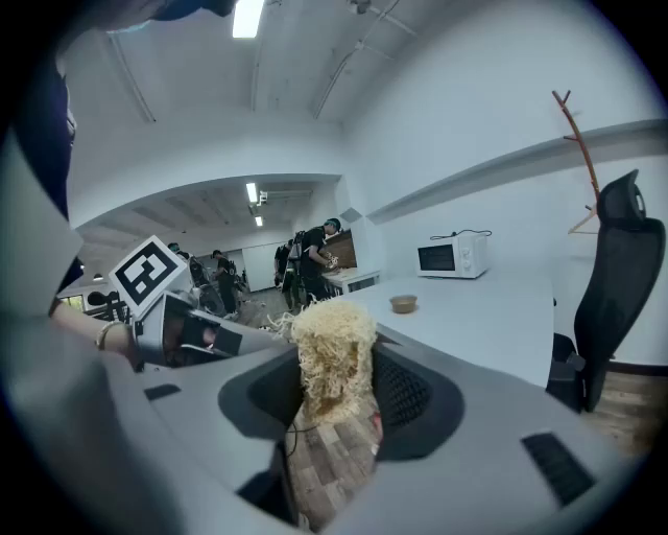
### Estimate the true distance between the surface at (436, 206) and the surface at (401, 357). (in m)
Roughly 1.58 m

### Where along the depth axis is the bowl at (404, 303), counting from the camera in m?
Roughly 0.55 m

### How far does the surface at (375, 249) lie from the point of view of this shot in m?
Roughly 2.08 m

